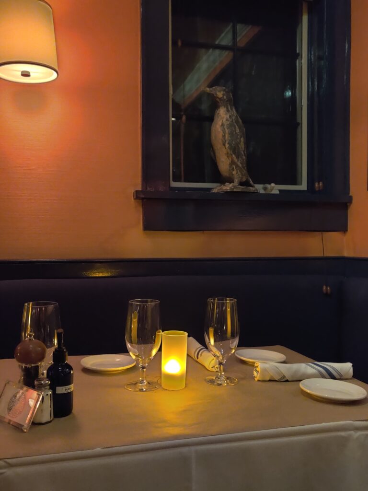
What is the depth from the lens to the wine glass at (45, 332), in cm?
79.9
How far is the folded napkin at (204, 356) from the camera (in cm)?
110.5
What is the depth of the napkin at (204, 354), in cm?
110.5
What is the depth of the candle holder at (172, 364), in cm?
87.3
